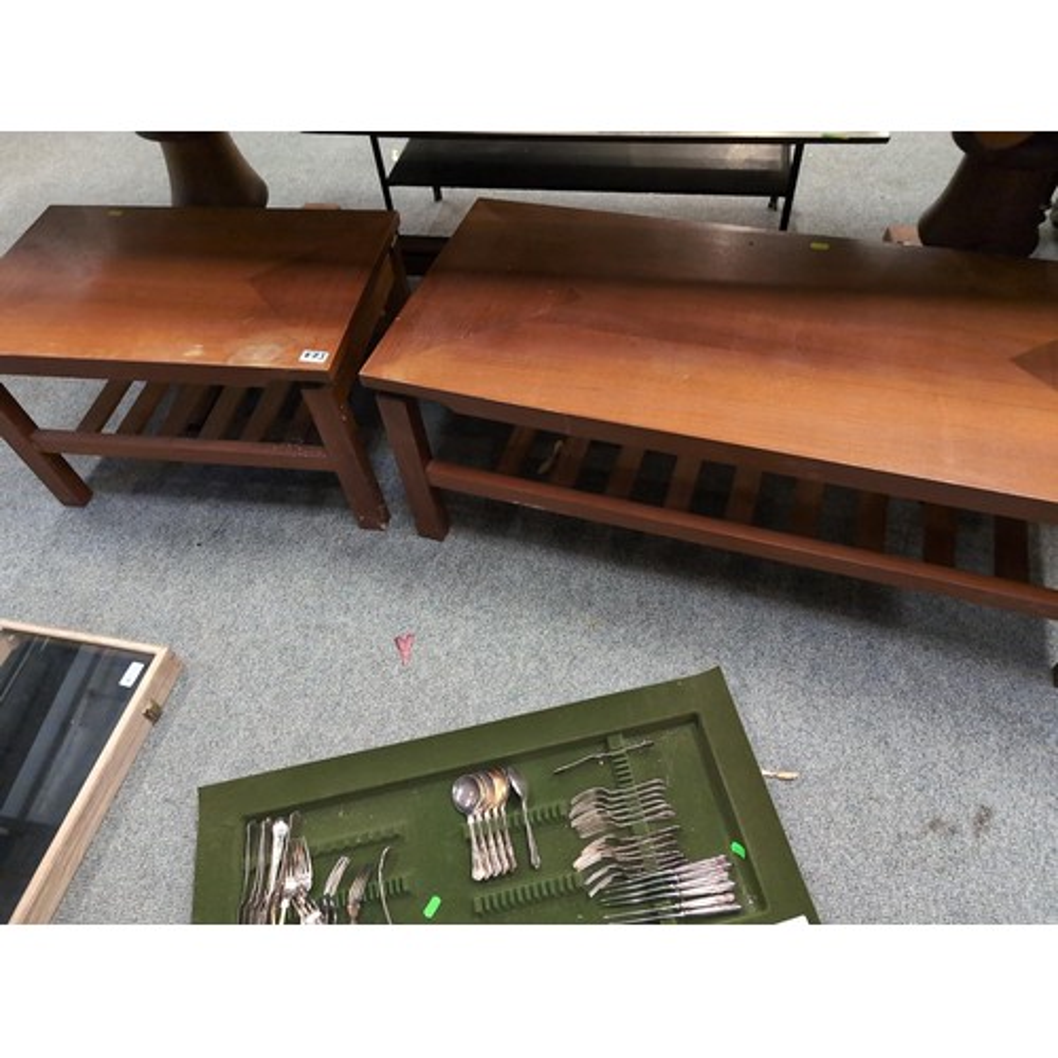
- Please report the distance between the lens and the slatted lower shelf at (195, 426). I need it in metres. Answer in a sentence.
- It's roughly 1.81 m from the lens.
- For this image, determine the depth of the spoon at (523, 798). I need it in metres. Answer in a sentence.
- The spoon at (523, 798) sits about 1.37 m away.
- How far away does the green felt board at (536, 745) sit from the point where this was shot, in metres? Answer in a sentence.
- The green felt board at (536, 745) sits about 1.41 m away.
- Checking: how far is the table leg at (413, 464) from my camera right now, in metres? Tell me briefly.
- 1.53 m or so.
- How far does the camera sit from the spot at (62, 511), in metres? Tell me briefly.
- About 1.83 m from the camera.
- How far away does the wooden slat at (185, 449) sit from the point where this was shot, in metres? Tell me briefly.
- 1.62 m, roughly.
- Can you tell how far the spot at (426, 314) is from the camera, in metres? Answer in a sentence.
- Its depth is about 1.42 m.
